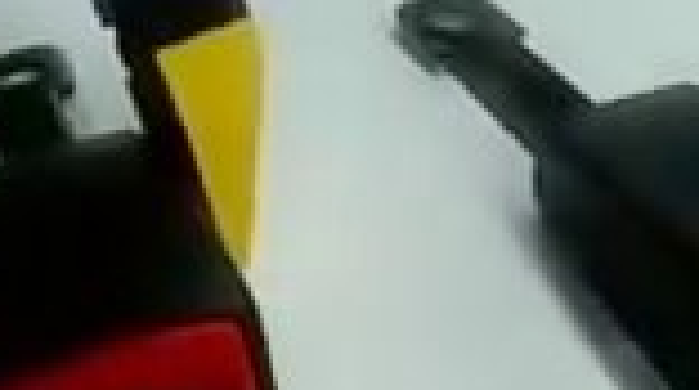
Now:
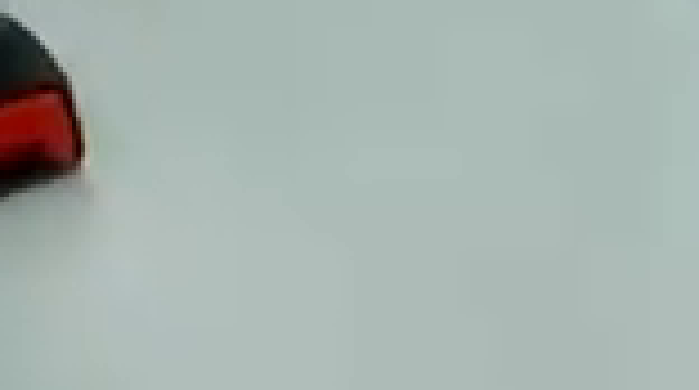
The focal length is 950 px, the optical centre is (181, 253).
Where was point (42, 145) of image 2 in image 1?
out of view
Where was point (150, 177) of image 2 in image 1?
out of view
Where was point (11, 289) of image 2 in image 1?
out of view
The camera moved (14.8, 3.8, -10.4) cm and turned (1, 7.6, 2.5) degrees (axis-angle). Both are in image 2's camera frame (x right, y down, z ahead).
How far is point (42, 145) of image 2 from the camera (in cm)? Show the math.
In image 1: out of view, so can't triangulate
Depth by eye ≈ 25.5 cm
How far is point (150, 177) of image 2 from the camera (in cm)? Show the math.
In image 1: out of view, so can't triangulate
Depth by eye ≈ 25.9 cm
